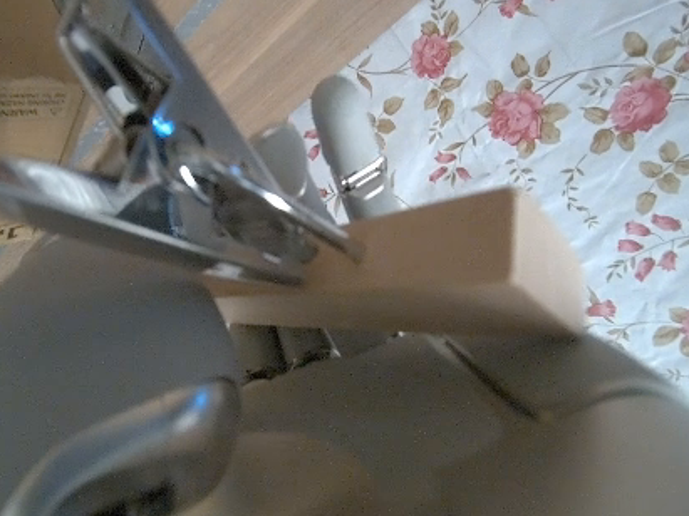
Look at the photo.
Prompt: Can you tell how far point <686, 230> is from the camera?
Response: 46.9 cm

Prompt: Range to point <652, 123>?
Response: 46.3 cm

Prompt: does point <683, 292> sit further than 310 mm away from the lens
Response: yes

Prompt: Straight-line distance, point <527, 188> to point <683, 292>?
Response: 18.1 cm

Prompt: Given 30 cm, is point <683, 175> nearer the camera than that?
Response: no

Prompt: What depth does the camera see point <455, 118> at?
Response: 49.6 cm

